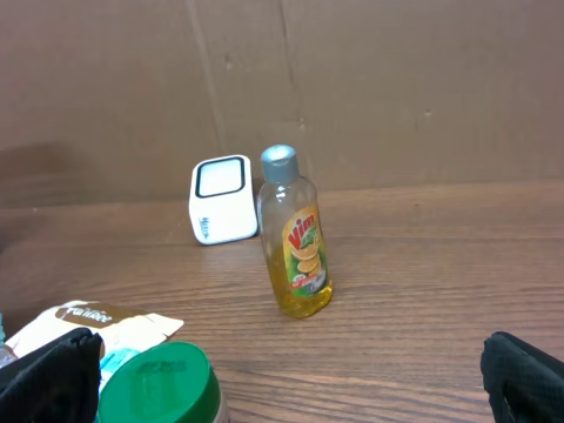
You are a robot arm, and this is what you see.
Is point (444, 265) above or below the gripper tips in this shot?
In the shot, point (444, 265) is above the gripper tips.
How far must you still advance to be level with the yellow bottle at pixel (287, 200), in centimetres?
Close to 23.2 centimetres.
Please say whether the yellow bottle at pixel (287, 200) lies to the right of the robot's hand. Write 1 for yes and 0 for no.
0
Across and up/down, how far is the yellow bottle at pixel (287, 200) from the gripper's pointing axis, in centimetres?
You'd move 1.3 centimetres to the left and 5.8 centimetres down.
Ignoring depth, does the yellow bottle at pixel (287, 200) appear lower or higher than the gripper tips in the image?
The yellow bottle at pixel (287, 200) is higher in the image.
